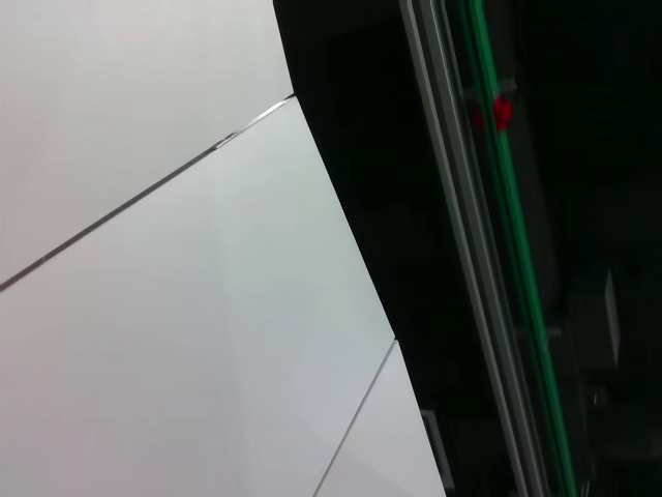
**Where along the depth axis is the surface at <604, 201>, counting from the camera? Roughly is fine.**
Roughly 211cm.

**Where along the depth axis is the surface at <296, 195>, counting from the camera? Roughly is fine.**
Roughly 75cm.

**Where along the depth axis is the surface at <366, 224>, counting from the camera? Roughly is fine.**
Roughly 227cm.

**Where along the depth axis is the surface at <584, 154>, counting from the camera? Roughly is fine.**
Roughly 206cm.

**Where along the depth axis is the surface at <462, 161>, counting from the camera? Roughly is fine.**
Roughly 189cm.

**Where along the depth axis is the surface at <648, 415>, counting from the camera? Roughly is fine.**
Roughly 233cm.

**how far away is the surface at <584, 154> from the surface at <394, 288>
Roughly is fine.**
Roughly 78cm.

